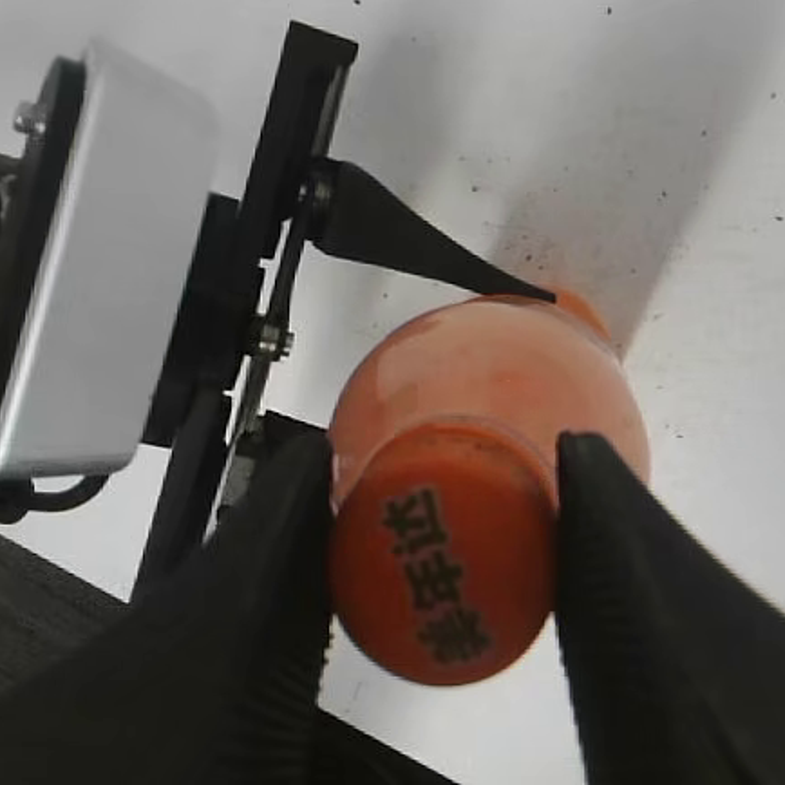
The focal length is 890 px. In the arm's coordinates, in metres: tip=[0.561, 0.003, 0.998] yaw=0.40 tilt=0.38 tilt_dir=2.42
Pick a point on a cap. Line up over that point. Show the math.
Cap: pixel (436, 568)
Where the gripper would land: (447, 504)
Error right in the picture: about 0.001 m
Error up in the picture: about -0.004 m
Picture right, in the arm's axes = (cos(yaw), sin(yaw)) = (cos(0.40), sin(0.40)) = (0.921, 0.389)
Picture up, in the arm's axes = (-sin(yaw), cos(yaw)) = (-0.389, 0.921)
Move = error right * picture right + error up * picture up = 0.001 * (0.921, 0.389) + (-0.004) * (-0.389, 0.921) = (0.002, -0.003) m
New position = tip + move = (0.561, 0.003) + (0.002, -0.003) = (0.563, 0.000) m
Length of the move = sqrt(0.002^2 + (-0.003)^2) = 0.004 m
Lined up to begin with (within 0.02 m)? 0.004 < 0.02, so yes
